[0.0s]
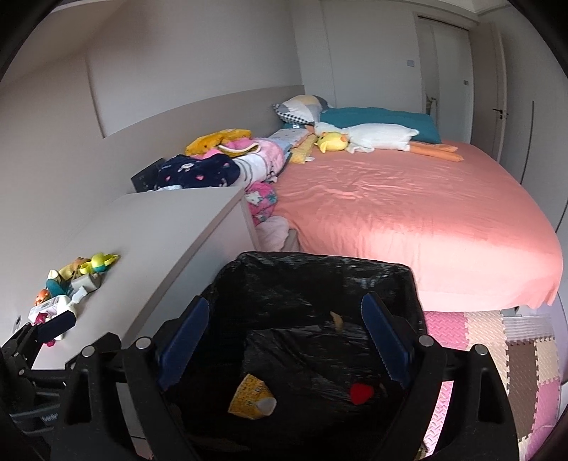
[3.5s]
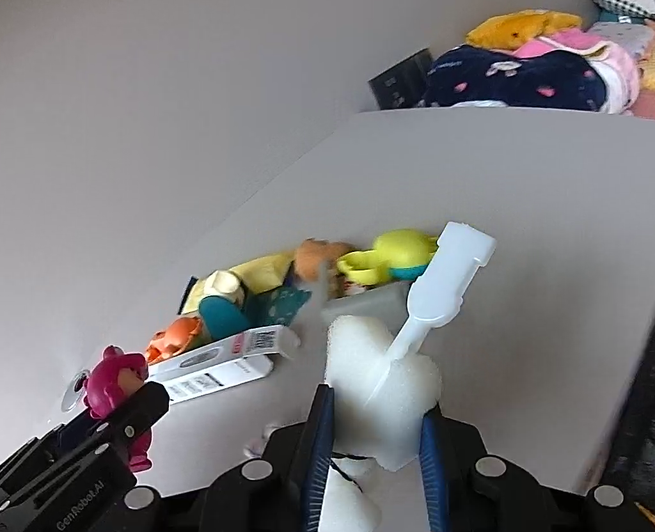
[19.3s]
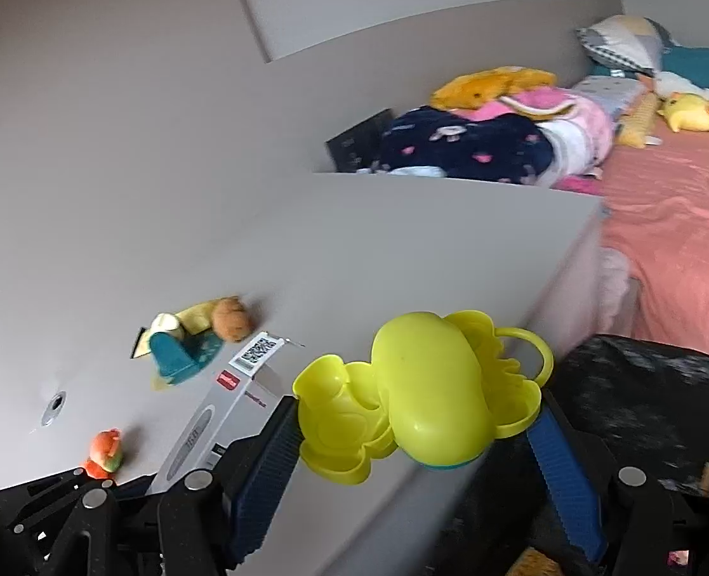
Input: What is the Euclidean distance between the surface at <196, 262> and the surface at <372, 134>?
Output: ~16 inches
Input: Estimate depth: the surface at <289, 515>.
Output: ~8 inches
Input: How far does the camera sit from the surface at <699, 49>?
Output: ~37 inches
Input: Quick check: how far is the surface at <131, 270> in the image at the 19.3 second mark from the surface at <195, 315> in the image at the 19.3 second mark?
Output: ~9 inches
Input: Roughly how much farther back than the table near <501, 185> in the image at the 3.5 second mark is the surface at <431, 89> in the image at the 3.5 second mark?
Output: ~12 inches
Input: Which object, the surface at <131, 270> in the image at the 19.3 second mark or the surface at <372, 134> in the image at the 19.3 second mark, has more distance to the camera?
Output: the surface at <372, 134> in the image at the 19.3 second mark
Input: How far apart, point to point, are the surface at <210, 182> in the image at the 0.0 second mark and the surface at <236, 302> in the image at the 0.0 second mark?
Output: ~14 inches
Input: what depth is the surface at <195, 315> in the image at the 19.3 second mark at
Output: ~15 inches
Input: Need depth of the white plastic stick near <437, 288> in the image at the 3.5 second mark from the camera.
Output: ~4 inches
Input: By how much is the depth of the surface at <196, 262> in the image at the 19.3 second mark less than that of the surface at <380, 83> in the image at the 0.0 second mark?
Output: 56 inches
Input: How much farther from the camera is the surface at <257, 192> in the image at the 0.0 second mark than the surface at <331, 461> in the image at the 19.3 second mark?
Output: 27 inches
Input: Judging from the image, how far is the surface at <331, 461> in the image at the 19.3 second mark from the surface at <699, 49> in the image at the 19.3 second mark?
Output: ~80 inches
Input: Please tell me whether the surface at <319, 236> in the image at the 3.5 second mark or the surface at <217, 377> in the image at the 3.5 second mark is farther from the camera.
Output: the surface at <319, 236> in the image at the 3.5 second mark
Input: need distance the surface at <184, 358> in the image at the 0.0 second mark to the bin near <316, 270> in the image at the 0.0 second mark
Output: ~12 inches
